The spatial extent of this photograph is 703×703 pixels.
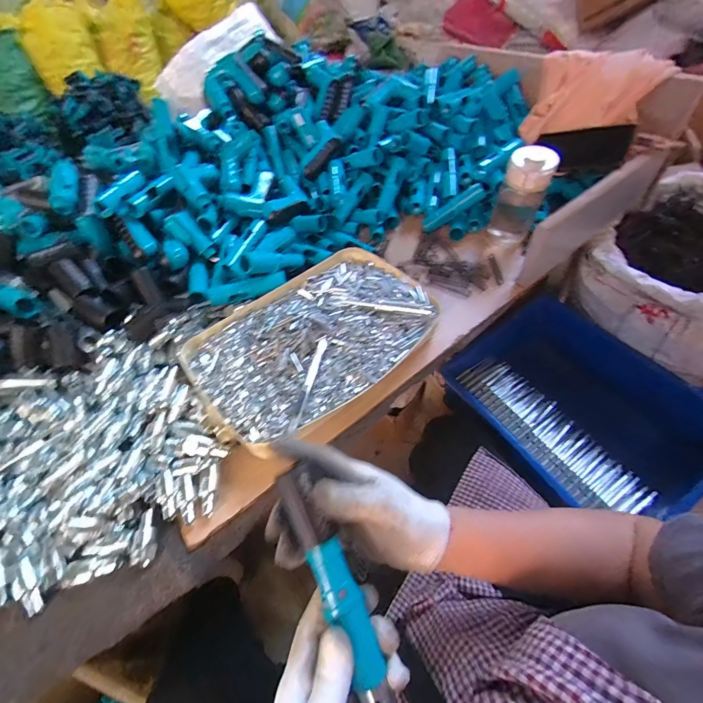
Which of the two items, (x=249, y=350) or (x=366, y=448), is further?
(x=366, y=448)

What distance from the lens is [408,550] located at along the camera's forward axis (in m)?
0.273

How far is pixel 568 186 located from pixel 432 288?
1.137ft

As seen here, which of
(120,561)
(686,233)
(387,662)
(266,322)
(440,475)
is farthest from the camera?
(686,233)

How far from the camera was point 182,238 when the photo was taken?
57.5cm

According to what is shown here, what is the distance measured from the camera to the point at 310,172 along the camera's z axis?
0.704 meters

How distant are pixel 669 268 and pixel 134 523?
112.2cm

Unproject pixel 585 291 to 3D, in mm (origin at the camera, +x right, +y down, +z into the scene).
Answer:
(489, -126, 714)

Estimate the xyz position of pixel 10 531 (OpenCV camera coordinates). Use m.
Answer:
(-0.372, 0.197, 0.374)

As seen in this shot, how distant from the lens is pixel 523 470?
1.904ft

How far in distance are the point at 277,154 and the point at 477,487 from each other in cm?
75.1

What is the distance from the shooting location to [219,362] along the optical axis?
456 millimetres

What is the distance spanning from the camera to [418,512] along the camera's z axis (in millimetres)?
276

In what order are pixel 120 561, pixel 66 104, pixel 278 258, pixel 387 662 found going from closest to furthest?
pixel 387 662 → pixel 120 561 → pixel 278 258 → pixel 66 104

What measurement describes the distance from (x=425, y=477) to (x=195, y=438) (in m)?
0.438

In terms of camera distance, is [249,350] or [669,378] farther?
[669,378]

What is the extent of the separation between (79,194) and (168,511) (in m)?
0.546

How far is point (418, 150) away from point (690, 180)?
0.669 m

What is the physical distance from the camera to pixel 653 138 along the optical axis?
660 mm

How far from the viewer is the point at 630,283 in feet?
2.019

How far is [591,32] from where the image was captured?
1942 millimetres

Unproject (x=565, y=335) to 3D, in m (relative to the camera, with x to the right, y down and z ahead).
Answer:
(0.446, -0.034, 0.713)

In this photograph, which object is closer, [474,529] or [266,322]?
[474,529]
